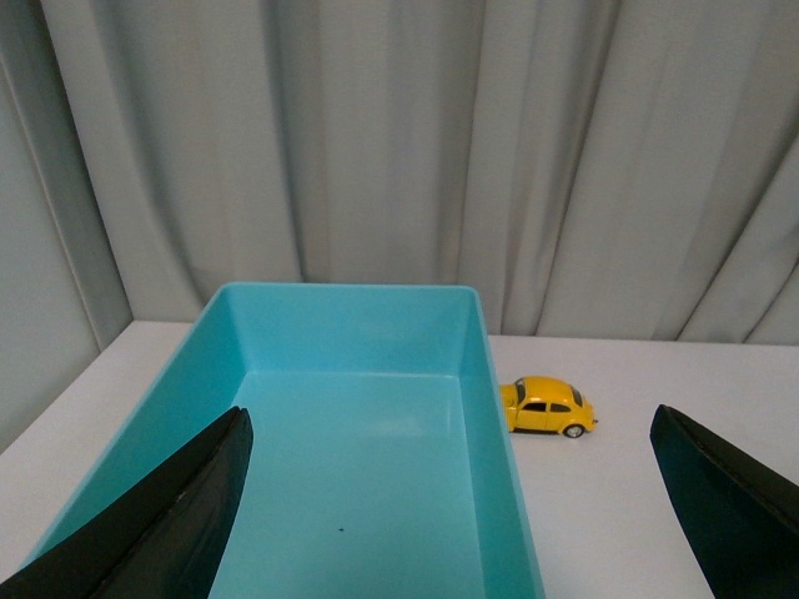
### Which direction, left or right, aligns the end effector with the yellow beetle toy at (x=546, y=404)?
right

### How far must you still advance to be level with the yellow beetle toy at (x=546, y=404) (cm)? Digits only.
25.6

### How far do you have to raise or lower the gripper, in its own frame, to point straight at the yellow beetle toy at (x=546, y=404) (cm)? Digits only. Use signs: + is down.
22.2

